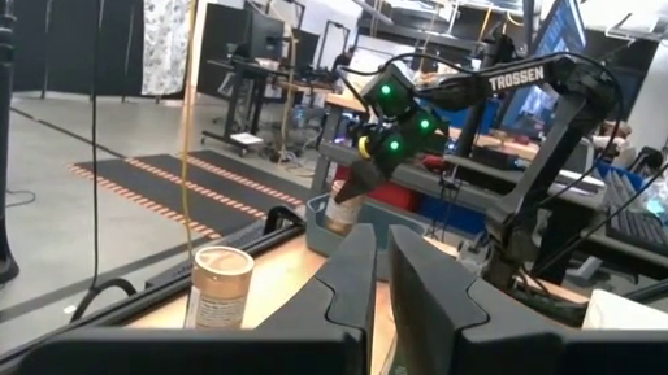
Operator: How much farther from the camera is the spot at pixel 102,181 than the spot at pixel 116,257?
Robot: 2.8 feet
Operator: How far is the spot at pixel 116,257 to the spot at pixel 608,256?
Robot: 6.8 feet
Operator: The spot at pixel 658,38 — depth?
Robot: 14.5 feet
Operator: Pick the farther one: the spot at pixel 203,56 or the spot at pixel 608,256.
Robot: The spot at pixel 203,56
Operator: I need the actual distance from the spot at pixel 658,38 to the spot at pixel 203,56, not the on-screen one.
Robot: 17.4 feet
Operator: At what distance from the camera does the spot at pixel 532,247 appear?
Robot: 2.4 feet
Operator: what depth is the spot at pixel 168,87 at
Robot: 19.8 feet
